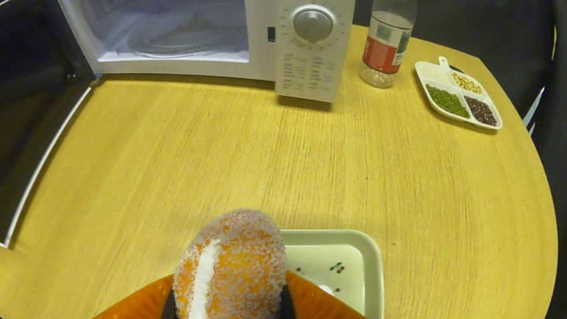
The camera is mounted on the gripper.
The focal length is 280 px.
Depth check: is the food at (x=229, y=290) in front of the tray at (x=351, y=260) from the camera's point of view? yes
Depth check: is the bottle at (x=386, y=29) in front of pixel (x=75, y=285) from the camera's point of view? no
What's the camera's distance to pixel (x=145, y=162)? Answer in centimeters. approximately 28.1 centimeters
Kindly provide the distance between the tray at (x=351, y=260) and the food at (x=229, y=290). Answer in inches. approximately 6.5 inches
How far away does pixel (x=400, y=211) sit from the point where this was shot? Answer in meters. approximately 0.269 meters
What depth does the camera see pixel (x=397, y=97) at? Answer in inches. approximately 15.6 inches
